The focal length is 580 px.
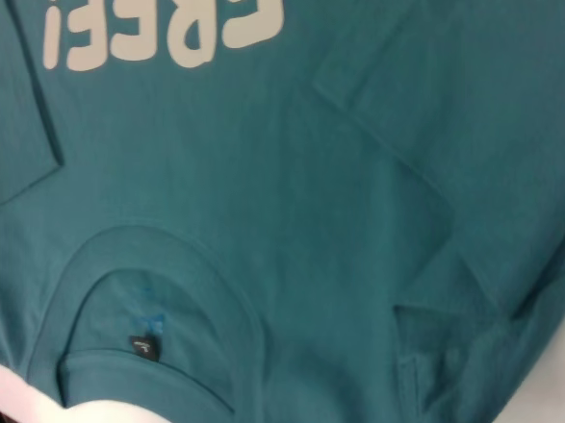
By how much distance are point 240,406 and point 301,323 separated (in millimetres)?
58

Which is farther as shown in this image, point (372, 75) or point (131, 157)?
point (131, 157)

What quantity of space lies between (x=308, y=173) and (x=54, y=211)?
0.617 ft

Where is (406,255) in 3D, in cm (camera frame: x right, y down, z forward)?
(5.1, 1.8, 23.7)

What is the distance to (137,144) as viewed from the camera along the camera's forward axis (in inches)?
12.55

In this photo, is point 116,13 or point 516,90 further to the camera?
point 116,13

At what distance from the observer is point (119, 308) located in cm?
33.5

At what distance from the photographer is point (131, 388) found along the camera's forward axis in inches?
13.18

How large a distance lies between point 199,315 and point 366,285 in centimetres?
9.7

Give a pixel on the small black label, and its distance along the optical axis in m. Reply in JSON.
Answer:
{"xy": [143, 346], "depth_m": 0.325}

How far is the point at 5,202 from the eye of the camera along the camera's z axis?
0.398m

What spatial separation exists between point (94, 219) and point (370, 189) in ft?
0.586

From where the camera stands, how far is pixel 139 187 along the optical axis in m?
0.321

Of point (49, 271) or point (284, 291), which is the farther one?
point (49, 271)

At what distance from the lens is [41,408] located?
1.271ft

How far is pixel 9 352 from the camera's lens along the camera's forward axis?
1.302 ft

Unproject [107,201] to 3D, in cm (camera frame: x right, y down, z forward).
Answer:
(-10.0, -0.6, 33.7)

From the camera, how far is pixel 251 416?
285mm
